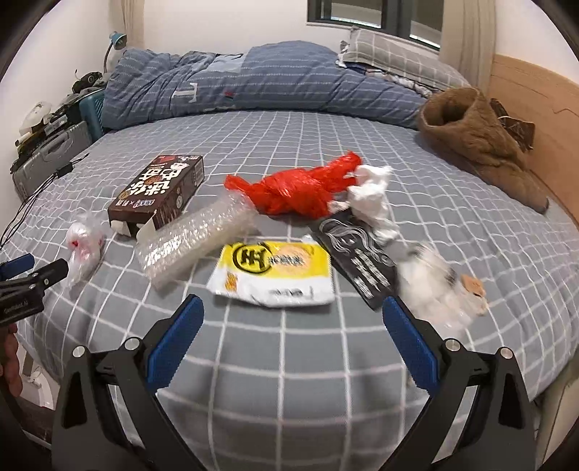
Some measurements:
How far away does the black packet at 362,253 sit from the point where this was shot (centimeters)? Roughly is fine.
roughly 23 centimeters
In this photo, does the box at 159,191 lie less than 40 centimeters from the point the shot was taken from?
yes
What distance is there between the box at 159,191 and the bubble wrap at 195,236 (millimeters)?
roughly 100 millimeters
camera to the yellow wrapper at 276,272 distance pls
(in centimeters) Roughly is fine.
roughly 21 centimeters
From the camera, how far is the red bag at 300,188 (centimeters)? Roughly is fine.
roughly 24 centimeters
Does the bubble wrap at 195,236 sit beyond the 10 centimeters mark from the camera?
yes
